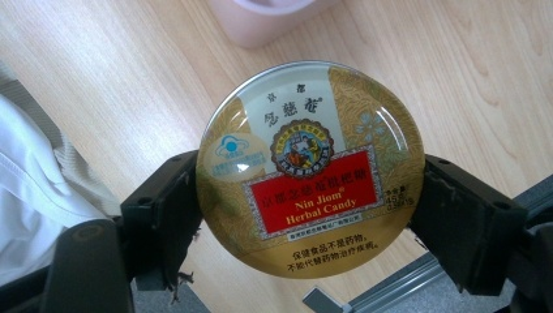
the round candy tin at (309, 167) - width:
66 mm.
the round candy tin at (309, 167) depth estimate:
81 mm.
